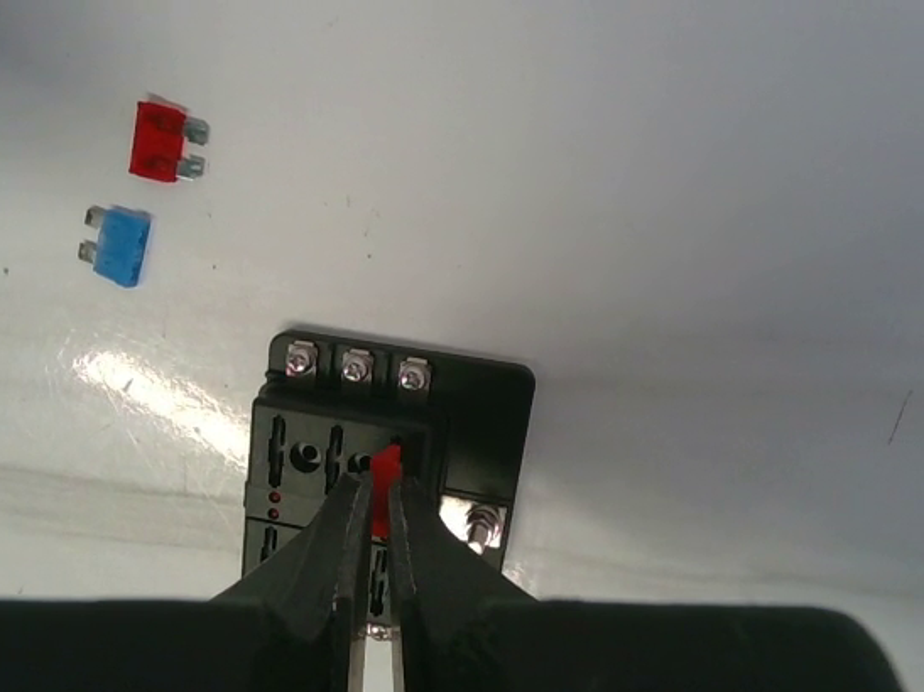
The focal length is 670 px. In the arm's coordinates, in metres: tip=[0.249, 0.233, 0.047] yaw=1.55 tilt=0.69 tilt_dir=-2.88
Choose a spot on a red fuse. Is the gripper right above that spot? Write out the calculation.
Red fuse: pixel (163, 127)
Where the gripper would land: (385, 466)
Gap right in the image ~ -0.062 m
Gap up in the image ~ 0.084 m
Image right, in the arm's axes = (cos(yaw), sin(yaw)) = (cos(1.55), sin(1.55)) = (0.021, 1.000)
Image up, in the arm's axes = (-sin(yaw), cos(yaw)) = (-1.000, 0.021)
Move = gap right * image right + gap up * image up = -0.062 * (0.021, 1.000) + 0.084 * (-1.000, 0.021) = (-0.085, -0.060) m
New position = tip + move = (0.249, 0.233) + (-0.085, -0.060) = (0.164, 0.173) m
Distance to move = sqrt((-0.085)**2 + (-0.060)**2) = 0.104 m
Lined up (within 0.02 m)? 0.104 >= 0.02, so no
